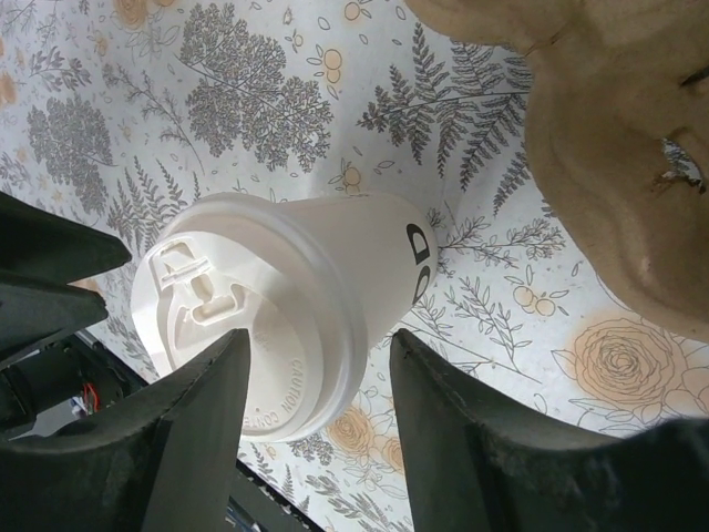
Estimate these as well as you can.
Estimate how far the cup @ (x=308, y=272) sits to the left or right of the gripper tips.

Left: 0.3 centimeters.

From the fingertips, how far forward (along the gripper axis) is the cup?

0.6 centimeters.

